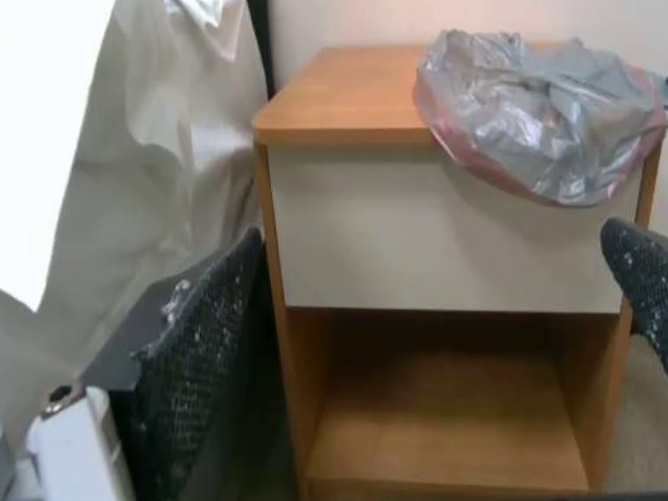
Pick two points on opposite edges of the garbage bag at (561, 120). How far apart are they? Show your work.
Actual size: about 22.9 cm
Opposite edges: (417, 75), (652, 149)
Size in the image = sqrt((652 - 417)^2 + (149 - 75)^2) = 246 px
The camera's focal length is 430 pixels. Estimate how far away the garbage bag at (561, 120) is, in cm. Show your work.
Distance from the camera = focal length * actual size / size in the image = 430 * 22.9 / 246 = 40.0 cm
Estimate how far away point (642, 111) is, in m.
0.37
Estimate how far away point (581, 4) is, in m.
0.68
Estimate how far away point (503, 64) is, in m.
0.50
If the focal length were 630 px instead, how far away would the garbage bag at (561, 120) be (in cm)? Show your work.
Distance from the camera = focal length * actual size / size in the image = 630 * 22.9 / 246 = 58.6 cm
